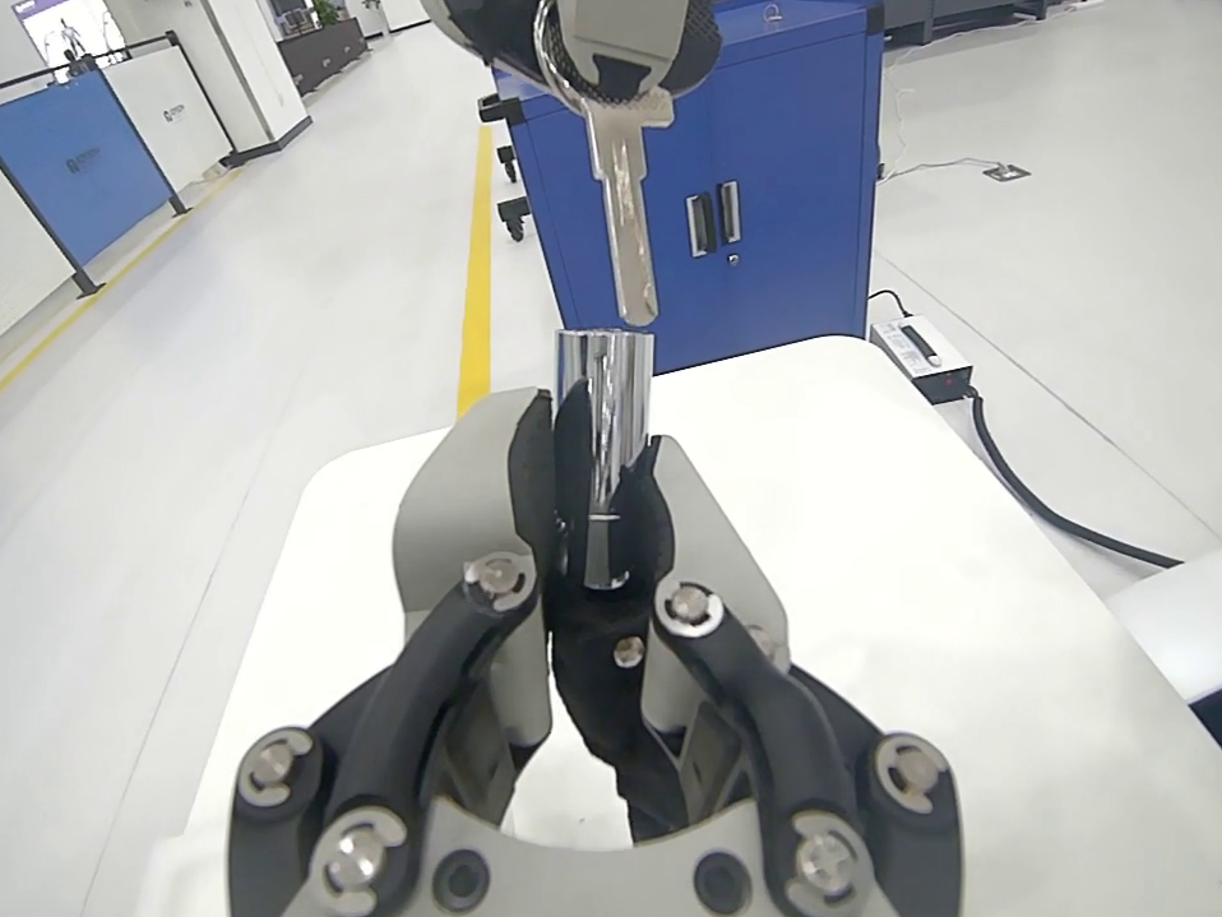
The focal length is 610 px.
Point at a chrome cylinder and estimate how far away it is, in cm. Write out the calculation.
Position in the image: (602, 369)
Edges: (595, 588), (606, 329)
Span in pixels = √((606 - 595)² + (588 - 329)²) = 259 px
Actual span ≈ 5.0 cm
Distance = focal length · actual span / span in pixels = 610 · 5.0 / 259 = 11.8 cm
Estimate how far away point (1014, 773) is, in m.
0.30
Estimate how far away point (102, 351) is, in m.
2.85
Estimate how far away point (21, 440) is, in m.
2.33
